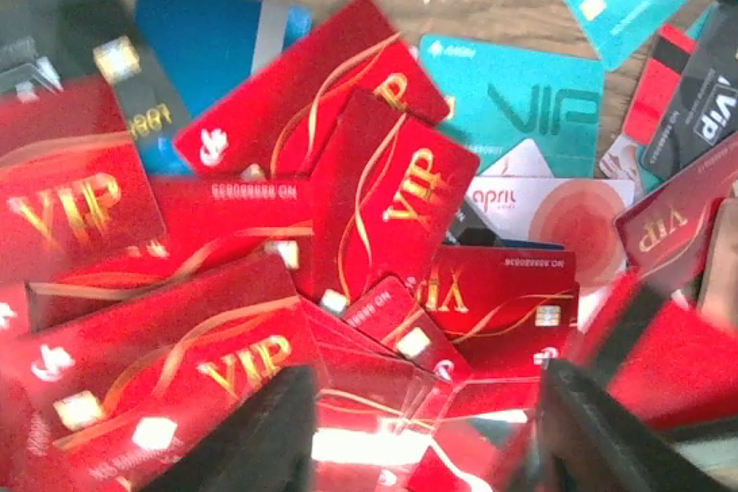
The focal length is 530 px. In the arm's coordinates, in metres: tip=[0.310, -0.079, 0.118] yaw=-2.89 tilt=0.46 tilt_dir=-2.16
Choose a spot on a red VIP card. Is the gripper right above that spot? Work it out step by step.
Red VIP card: at (70, 198)
Going straight down, the gripper lands at: (331, 265)
Offset right in the picture ≈ -0.079 m
Offset up in the picture ≈ 0.029 m
Picture right, in the arm's axes = (cos(yaw), sin(yaw)) = (cos(-2.89), sin(-2.89)) = (-0.969, -0.249)
Picture up, in the arm's axes = (-sin(yaw), cos(yaw)) = (0.249, -0.969)
Move = offset right · picture right + offset up · picture up = -0.079 · (-0.969, -0.249) + 0.029 · (0.249, -0.969) = (0.084, -0.008) m
New position = tip + move = (0.310, -0.079) + (0.084, -0.008) = (0.394, -0.087) m
Length of the move = √(0.084² + (-0.008)²) = 0.084 m
Lined up (within 0.02 m)? 0.084 ≥ 0.02, so no
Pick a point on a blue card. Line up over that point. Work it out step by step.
Blue card: at (511, 95)
Going straight down, the gripper lands at: (331, 265)
Offset right in the picture ≈ 0.078 m
Offset up in the picture ≈ 0.062 m
Picture right, in the arm's axes = (cos(yaw), sin(yaw)) = (cos(-2.89), sin(-2.89)) = (-0.969, -0.249)
Picture up, in the arm's axes = (-sin(yaw), cos(yaw)) = (0.249, -0.969)
Move = offset right · picture right + offset up · picture up = 0.078 · (-0.969, -0.249) + 0.062 · (0.249, -0.969) = (-0.060, -0.080) m
New position = tip + move = (0.310, -0.079) + (-0.060, -0.080) = (0.250, -0.159) m
Length of the move = √((-0.060)² + (-0.080)²) = 0.100 m
Already lined up (within 0.02 m)? 0.100 ≥ 0.02, so no
